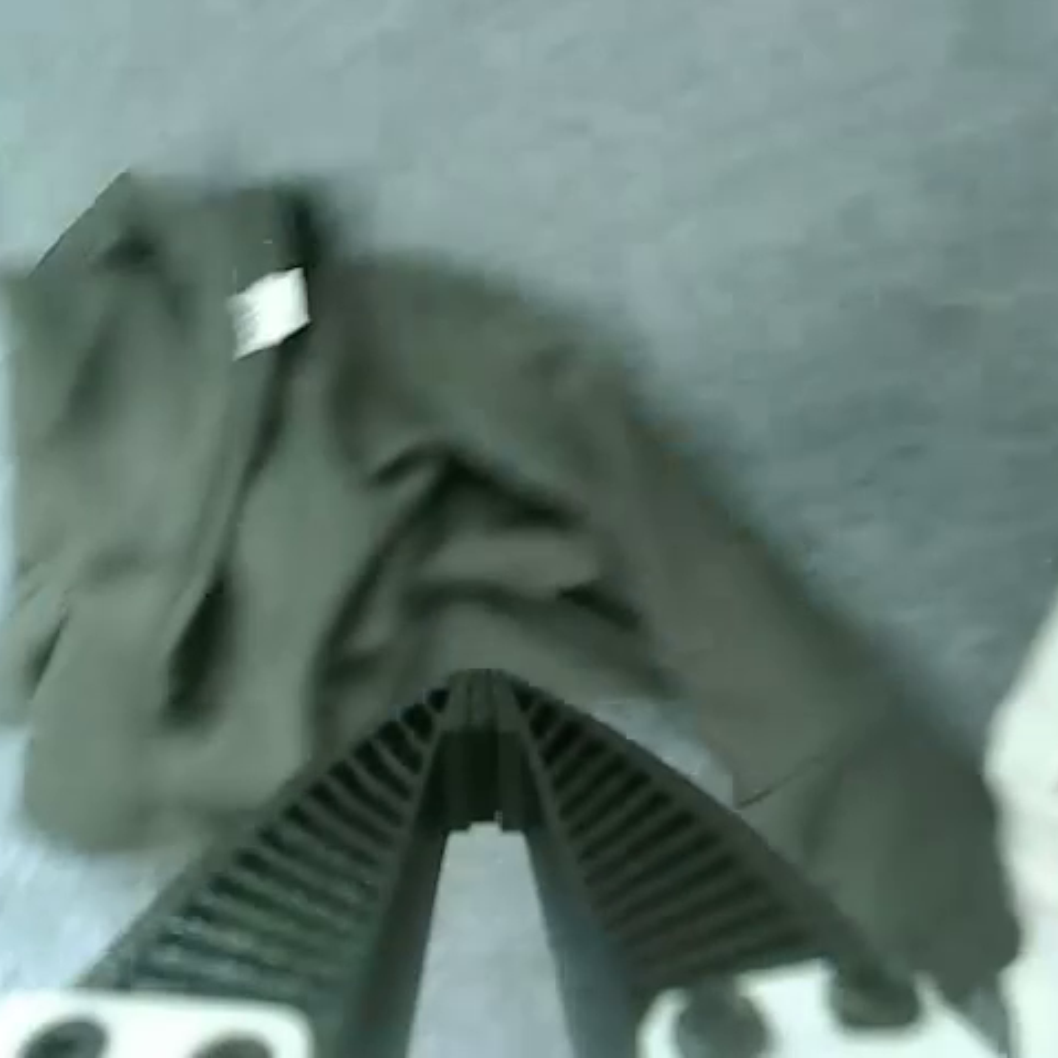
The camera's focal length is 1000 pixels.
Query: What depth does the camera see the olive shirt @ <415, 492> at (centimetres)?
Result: 22.7 centimetres
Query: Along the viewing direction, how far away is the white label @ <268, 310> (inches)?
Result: 8.9 inches
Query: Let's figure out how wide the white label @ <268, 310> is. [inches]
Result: 0.7 inches
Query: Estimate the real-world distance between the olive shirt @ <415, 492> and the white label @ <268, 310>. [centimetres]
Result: 5.3 centimetres
